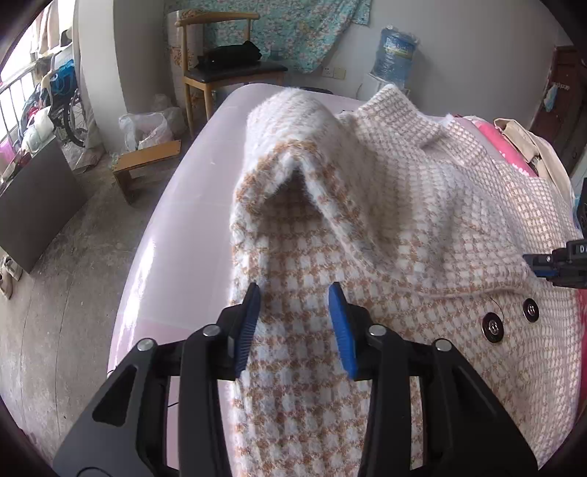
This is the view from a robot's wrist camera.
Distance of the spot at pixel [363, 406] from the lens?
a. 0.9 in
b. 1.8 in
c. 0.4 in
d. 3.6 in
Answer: d
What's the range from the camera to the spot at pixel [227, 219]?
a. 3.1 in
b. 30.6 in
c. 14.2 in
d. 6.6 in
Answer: d
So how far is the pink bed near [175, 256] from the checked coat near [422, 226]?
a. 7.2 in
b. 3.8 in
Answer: a
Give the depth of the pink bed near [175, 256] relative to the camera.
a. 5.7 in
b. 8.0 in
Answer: a
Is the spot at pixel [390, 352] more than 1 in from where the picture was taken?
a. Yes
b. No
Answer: a
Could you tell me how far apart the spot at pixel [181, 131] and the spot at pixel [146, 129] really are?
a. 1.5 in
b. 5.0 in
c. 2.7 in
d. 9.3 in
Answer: d
